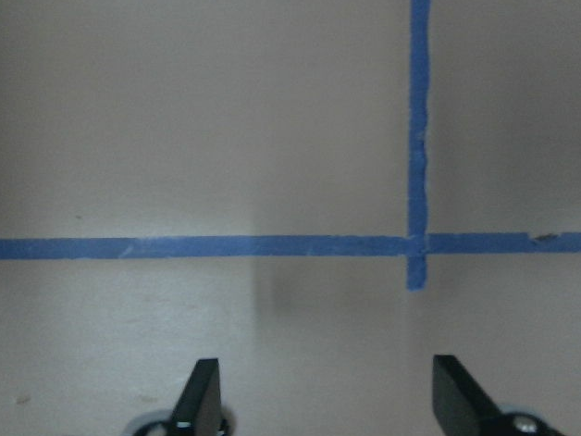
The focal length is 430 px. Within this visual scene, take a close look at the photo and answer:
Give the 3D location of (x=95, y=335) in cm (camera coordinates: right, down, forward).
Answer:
(-9.4, 5.7, 20.8)

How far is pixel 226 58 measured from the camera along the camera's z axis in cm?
20.8

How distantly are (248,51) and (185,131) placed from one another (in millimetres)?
49

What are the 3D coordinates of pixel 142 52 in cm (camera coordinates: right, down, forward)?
(-7.2, -8.0, 20.8)

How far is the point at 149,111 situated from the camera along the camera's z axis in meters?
0.21

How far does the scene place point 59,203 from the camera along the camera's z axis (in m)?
0.21

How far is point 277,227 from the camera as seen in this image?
0.21m

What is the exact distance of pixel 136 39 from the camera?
0.21m

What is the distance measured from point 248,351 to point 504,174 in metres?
0.15

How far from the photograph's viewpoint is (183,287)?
0.683 feet

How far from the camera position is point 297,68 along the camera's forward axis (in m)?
0.21

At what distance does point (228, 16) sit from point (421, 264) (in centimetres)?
15.2

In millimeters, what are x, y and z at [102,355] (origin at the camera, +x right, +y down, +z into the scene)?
(-91, 66, 208)

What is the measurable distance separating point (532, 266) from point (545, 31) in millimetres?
114

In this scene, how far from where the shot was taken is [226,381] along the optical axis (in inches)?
8.20

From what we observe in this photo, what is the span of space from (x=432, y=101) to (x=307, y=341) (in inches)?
5.15

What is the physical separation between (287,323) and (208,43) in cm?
14.0

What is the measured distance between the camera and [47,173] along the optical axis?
208 millimetres
